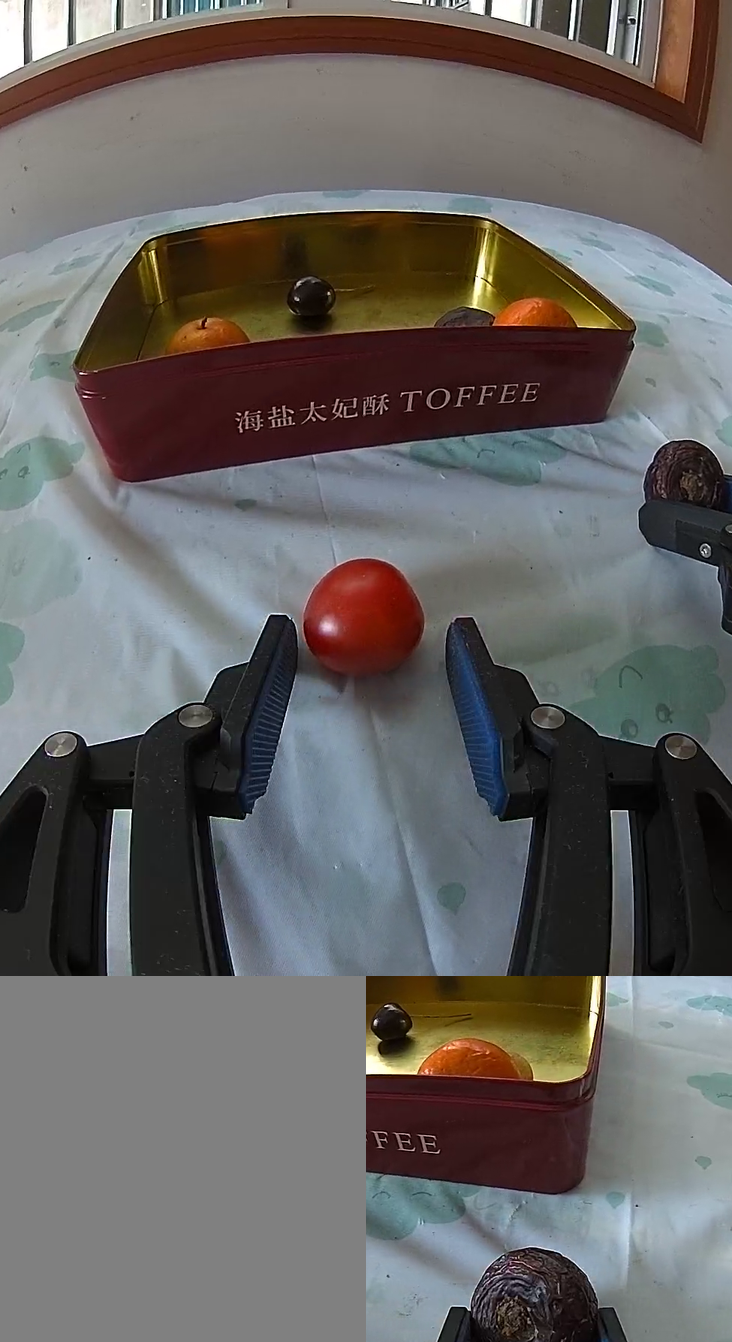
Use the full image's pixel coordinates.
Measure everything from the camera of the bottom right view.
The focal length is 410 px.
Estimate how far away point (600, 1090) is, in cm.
20.6
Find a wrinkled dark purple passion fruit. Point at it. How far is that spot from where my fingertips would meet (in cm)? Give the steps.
Where the fingertips would meet: at (534, 1329), depth ≈ 12.9 cm
Wrinkled dark purple passion fruit: at (533, 1309), depth ≈ 10.5 cm
Ahead = object depth - fingertip depth = 10.5 - 12.9 = -2.4 cm
Right of the fingertips ≈ 0.0 cm
Down from the fingertips ≈ -1.2 cm
Total distance = sqrt(ahead^2 + right^2 + down^2) = sqrt((-2.4)^2 + 0.0^2 + (-1.2)^2) = 2.7 cm
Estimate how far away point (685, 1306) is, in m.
0.133
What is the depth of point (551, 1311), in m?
0.104
